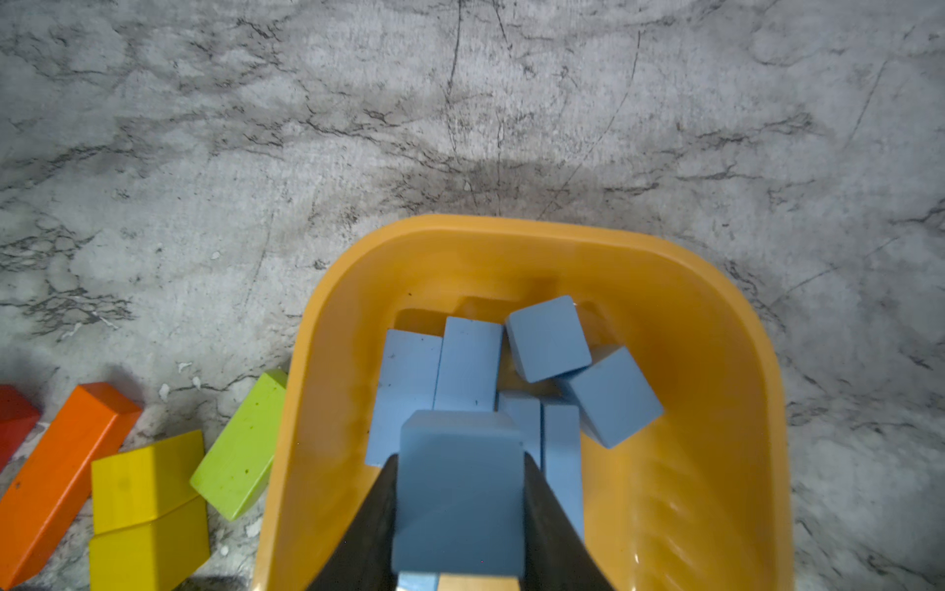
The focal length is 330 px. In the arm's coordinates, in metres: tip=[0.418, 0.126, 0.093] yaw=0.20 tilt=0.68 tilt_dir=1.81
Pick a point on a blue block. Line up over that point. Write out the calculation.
Blue block: pixel (460, 471)
Where the gripper would land: (462, 475)
Gap right in the image ≈ 0.000 m
Gap up in the image ≈ 0.006 m
Image right, in the arm's axes = (cos(yaw), sin(yaw)) = (cos(0.20), sin(0.20)) = (0.980, 0.199)
Image up, in the arm's axes = (-sin(yaw), cos(yaw)) = (-0.199, 0.980)
Move = gap right × image right + gap up × image up = 0.000 × (0.980, 0.199) + 0.006 × (-0.199, 0.980) = (-0.001, 0.006) m
New position = tip + move = (0.418, 0.126) + (-0.001, 0.006) = (0.417, 0.132) m
Distance to move = √((-0.001)² + 0.006²) = 0.006 m
Lined up already (within 0.02 m)? 0.006 < 0.02, so yes
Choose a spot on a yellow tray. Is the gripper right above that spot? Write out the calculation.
Yellow tray: pixel (687, 509)
Where the gripper would land: (462, 475)
Gap right in the image ≈ 0.093 m
Gap up in the image ≈ -0.026 m
Image right, in the arm's axes = (cos(yaw), sin(yaw)) = (cos(0.20), sin(0.20)) = (0.980, 0.199)
Image up, in the arm's axes = (-sin(yaw), cos(yaw)) = (-0.199, 0.980)
Move = gap right × image right + gap up × image up = 0.093 × (0.980, 0.199) + (-0.026) × (-0.199, 0.980) = (0.096, -0.007) m
New position = tip + move = (0.418, 0.126) + (0.096, -0.007) = (0.514, 0.119) m
Distance to move = √(0.096² + (-0.007)²) = 0.096 m
Lined up (within 0.02 m)? 0.096 ≥ 0.02, so no
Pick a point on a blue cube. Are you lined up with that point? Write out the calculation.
Blue cube: pixel (470, 353)
Where the gripper would land: (462, 475)
Gap right in the image ≈ 0.002 m
Gap up in the image ≈ 0.034 m
Image right, in the arm's axes = (cos(yaw), sin(yaw)) = (cos(0.20), sin(0.20)) = (0.980, 0.199)
Image up, in the arm's axes = (-sin(yaw), cos(yaw)) = (-0.199, 0.980)
Move = gap right × image right + gap up × image up = 0.002 × (0.980, 0.199) + 0.034 × (-0.199, 0.980) = (-0.005, 0.034) m
New position = tip + move = (0.418, 0.126) + (-0.005, 0.034) = (0.413, 0.160) m
Distance to move = √((-0.005)² + 0.034²) = 0.034 m
Lined up (within 0.02 m)? 0.034 ≥ 0.02, so no
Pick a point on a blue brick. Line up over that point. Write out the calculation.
Blue brick: pixel (411, 351)
Where the gripper would land: (462, 475)
Gap right in the image ≈ -0.028 m
Gap up in the image ≈ 0.035 m
Image right, in the arm's axes = (cos(yaw), sin(yaw)) = (cos(0.20), sin(0.20)) = (0.980, 0.199)
Image up, in the arm's axes = (-sin(yaw), cos(yaw)) = (-0.199, 0.980)
Move = gap right × image right + gap up × image up = -0.028 × (0.980, 0.199) + 0.035 × (-0.199, 0.980) = (-0.034, 0.029) m
New position = tip + move = (0.418, 0.126) + (-0.034, 0.029) = (0.384, 0.155) m
Distance to move = √((-0.034)² + 0.029²) = 0.045 m
Lined up already (within 0.02 m)? 0.045 ≥ 0.02, so no
